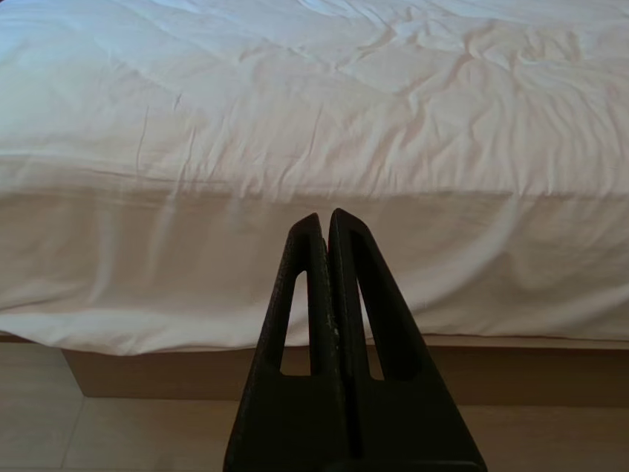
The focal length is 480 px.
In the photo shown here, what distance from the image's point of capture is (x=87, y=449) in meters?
0.852

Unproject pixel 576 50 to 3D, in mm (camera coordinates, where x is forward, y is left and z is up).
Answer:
(787, -399, 286)

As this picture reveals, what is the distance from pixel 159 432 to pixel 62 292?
408mm

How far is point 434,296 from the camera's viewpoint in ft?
1.973

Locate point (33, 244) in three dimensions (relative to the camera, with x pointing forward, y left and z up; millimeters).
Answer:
(559, 340, -10)

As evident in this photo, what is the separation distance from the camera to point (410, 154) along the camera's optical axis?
549mm

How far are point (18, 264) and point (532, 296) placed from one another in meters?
0.636

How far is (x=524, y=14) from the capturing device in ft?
2.977

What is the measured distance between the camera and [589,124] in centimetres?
60.2

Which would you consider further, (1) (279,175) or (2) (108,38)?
(2) (108,38)

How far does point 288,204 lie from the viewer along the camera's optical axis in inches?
20.97

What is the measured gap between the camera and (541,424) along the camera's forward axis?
0.969 m

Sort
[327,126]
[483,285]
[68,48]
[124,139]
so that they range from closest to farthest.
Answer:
1. [124,139]
2. [327,126]
3. [483,285]
4. [68,48]

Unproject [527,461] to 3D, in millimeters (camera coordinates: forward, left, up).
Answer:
(920, -391, -420)

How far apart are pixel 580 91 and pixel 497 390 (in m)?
0.564

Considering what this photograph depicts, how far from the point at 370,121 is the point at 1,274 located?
49.1cm

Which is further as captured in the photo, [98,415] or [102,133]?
[98,415]

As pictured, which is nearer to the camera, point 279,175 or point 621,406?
point 279,175

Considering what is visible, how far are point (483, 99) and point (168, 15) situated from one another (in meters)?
0.501

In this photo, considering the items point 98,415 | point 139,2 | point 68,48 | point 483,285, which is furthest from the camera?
point 98,415

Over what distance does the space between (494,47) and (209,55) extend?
43.2 cm

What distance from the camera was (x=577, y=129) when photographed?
593mm

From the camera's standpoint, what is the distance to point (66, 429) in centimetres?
87.3
